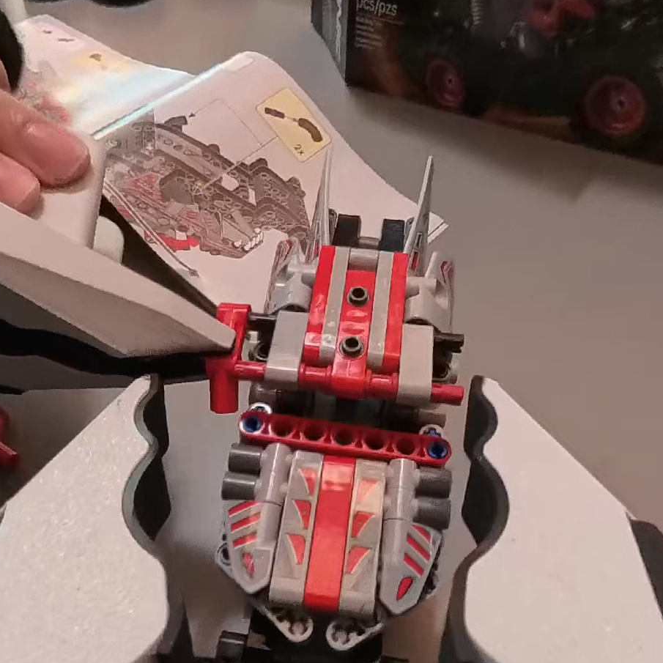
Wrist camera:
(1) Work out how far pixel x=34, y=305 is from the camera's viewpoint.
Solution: 5.2 inches.
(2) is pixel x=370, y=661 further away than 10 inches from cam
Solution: No.
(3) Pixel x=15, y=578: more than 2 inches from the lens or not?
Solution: Yes.
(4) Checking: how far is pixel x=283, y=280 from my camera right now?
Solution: 6.6 inches.
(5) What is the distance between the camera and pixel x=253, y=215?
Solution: 11.9 inches.
